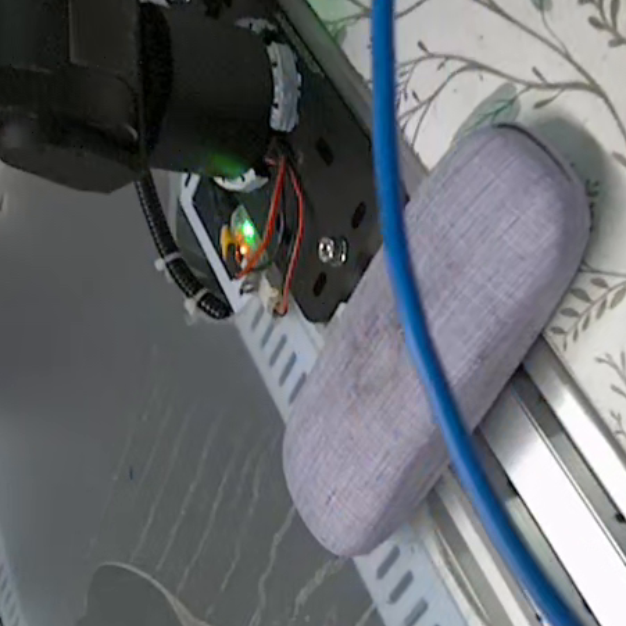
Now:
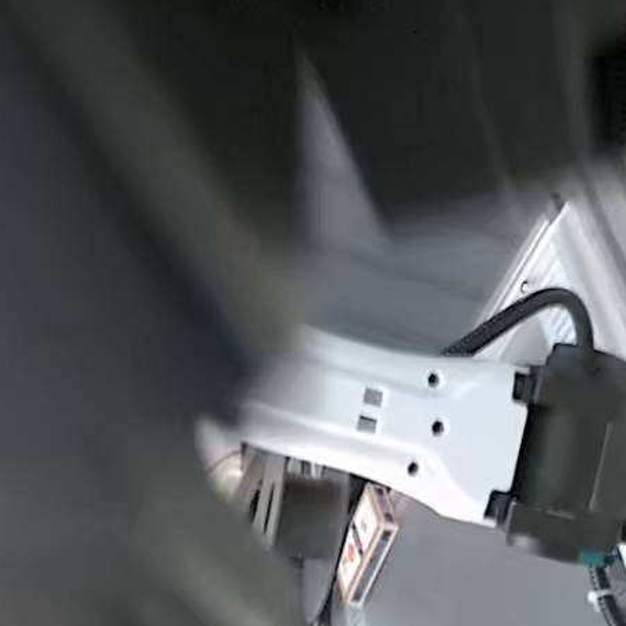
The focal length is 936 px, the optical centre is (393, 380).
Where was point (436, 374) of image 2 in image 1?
out of view
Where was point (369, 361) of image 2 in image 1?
out of view
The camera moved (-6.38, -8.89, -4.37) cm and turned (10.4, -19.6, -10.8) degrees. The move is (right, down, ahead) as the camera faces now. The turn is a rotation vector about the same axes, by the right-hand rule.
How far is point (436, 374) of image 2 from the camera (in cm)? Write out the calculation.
Match in image 1: out of view, so can't triangulate
Estimated depth ≈ 37.8 cm
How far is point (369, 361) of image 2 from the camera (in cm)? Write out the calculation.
Match in image 1: out of view, so can't triangulate
Estimated depth ≈ 37.0 cm
